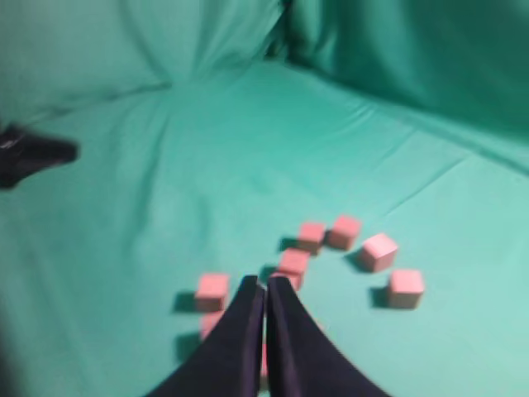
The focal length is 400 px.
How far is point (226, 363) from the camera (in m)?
0.07
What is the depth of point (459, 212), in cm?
59.3
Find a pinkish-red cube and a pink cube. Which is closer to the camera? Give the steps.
Pinkish-red cube: at (311, 236), depth ≈ 50.6 cm
Pink cube: at (407, 284), depth ≈ 44.6 cm
Compare the depths: 44.6 < 50.6
Closer to the camera: pink cube
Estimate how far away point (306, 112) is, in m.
0.86
